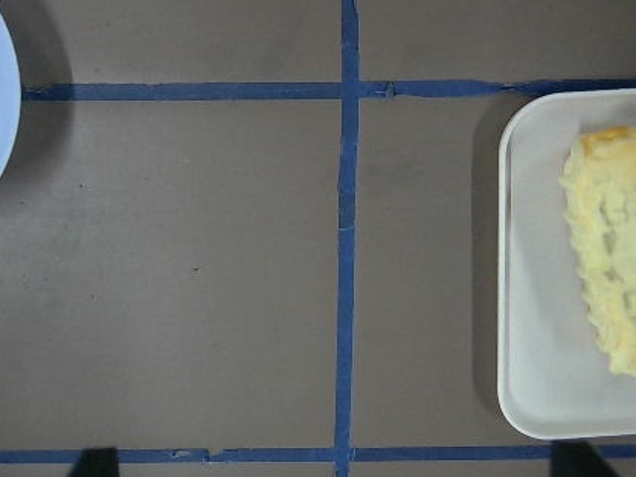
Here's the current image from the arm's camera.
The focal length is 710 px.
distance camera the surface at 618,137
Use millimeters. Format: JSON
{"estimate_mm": 399}
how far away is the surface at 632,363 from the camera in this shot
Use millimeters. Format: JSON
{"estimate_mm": 430}
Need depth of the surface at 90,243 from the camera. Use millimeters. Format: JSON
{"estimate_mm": 431}
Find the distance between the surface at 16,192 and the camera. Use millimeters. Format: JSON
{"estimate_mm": 419}
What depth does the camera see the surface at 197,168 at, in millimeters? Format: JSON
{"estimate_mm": 422}
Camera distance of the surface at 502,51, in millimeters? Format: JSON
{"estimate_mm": 414}
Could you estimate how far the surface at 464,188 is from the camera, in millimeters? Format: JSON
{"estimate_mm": 435}
